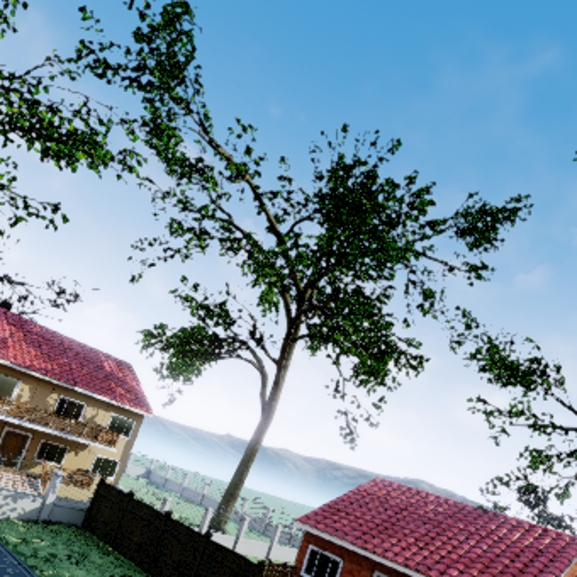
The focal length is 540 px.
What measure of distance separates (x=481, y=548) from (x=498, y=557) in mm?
729

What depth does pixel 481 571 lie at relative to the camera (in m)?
19.1

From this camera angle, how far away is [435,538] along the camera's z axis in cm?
2159

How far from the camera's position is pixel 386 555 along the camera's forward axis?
20.3 metres

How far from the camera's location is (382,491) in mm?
26349

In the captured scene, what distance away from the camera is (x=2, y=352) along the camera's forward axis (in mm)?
31656

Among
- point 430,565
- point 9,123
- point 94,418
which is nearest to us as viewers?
point 9,123

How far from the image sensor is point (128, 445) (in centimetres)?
3736

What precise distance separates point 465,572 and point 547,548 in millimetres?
4029

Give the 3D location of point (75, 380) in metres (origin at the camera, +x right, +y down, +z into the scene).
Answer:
(-13.91, 6.29, 34.74)

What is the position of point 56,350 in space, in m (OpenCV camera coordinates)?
(-15.71, 4.49, 36.41)

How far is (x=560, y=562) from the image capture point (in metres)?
19.3

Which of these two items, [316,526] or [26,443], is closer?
[316,526]

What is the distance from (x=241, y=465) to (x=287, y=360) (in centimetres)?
869

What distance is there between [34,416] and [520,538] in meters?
28.2

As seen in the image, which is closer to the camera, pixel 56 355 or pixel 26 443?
pixel 26 443

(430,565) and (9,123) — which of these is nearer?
(9,123)

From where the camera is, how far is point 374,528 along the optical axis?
74.4 feet

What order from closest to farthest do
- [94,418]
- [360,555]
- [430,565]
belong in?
1. [430,565]
2. [360,555]
3. [94,418]

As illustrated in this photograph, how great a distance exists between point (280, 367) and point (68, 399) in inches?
583

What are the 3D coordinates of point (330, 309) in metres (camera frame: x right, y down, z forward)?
(3.61, 2.31, 47.88)

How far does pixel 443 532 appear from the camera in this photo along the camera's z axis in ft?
72.7

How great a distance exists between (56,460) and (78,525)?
34.7 ft
